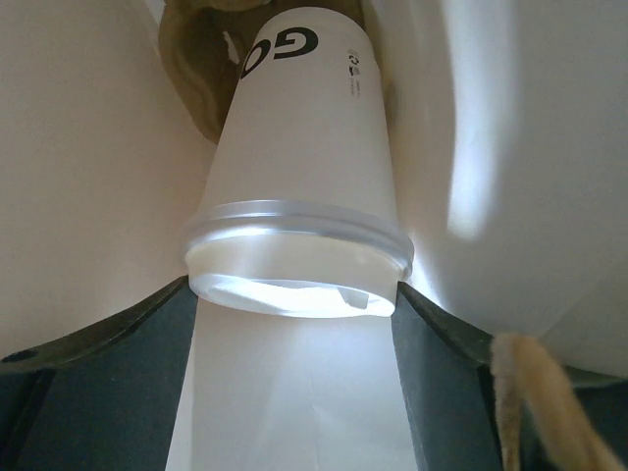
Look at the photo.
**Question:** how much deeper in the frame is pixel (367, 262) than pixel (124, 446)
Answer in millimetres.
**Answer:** 35

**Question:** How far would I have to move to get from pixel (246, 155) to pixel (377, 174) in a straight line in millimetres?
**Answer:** 49

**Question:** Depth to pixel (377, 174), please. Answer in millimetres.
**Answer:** 145

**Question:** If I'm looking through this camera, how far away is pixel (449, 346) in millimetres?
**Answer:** 85

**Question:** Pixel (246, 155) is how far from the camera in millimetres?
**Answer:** 143

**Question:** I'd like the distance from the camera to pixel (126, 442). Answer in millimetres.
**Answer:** 89

